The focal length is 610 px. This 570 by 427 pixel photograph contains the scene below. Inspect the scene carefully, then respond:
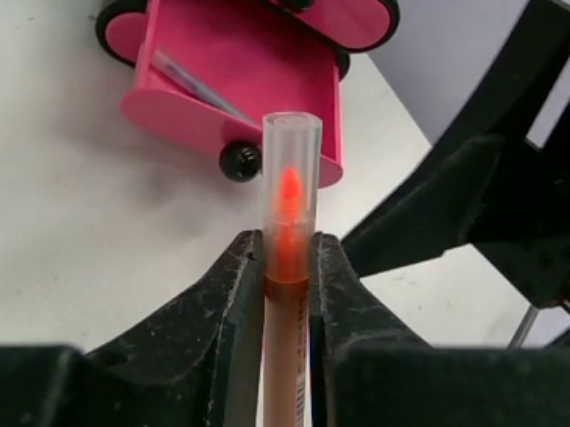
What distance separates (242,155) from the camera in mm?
419

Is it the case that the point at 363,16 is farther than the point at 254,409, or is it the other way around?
the point at 363,16

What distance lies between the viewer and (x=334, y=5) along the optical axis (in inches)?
18.11

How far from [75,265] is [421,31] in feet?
1.93

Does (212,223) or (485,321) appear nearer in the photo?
(212,223)

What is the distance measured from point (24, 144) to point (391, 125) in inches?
18.06

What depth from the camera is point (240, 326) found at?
9.6 cm

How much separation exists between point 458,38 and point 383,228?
2.141 feet

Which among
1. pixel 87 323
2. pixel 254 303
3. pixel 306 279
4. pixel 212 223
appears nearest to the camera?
pixel 254 303

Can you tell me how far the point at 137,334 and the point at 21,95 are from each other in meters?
0.39

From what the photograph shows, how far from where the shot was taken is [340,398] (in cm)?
4.2

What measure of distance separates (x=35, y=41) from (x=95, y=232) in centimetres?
16.1

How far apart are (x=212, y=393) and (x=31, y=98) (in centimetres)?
41.2

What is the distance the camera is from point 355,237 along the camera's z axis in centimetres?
20.3

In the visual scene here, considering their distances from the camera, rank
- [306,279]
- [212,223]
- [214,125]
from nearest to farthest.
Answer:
[306,279] < [214,125] < [212,223]

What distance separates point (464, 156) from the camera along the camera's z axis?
20.4cm

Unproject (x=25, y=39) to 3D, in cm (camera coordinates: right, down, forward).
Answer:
(-19.4, -13.0, 45.6)

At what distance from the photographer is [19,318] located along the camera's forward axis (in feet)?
1.19

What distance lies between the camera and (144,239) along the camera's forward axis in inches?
17.45

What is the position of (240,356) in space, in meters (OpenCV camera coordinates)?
(-0.007, 0.022, 0.098)

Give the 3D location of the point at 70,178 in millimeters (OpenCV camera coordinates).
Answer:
(-148, -24, 427)

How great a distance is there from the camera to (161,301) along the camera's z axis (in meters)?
0.43

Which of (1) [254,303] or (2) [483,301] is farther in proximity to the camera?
(2) [483,301]
